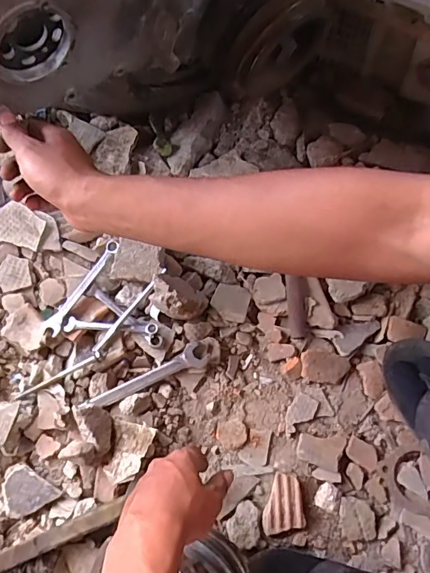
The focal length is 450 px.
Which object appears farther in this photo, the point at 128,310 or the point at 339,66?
the point at 339,66

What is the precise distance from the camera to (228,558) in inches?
18.30

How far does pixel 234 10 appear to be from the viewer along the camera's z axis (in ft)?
1.599

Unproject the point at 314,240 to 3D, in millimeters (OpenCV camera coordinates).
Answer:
(72, -33, 323)

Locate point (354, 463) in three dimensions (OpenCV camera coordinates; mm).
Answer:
(178, 227, 575)

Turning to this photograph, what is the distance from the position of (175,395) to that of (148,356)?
0.063m

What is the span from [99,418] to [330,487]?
301mm

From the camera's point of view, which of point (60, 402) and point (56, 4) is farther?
point (60, 402)

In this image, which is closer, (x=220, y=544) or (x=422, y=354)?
(x=220, y=544)

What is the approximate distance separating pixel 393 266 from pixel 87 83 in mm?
362

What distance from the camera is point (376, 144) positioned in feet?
2.232

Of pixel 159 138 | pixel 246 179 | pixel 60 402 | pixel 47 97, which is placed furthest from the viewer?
pixel 159 138

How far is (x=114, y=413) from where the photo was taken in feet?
1.882

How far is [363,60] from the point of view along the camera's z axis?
66.0cm

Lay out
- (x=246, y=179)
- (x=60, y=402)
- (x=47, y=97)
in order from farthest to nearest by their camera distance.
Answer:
(x=60, y=402), (x=47, y=97), (x=246, y=179)

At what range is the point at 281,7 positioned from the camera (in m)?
0.462

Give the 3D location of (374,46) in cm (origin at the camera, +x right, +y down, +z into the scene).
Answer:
(21.9, -33.0, 61.8)

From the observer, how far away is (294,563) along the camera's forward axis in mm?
508

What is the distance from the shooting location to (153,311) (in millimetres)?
609

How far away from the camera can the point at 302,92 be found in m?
0.692

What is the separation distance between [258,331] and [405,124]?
401 millimetres

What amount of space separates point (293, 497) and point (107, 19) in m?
0.563

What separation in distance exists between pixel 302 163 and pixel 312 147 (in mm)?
28
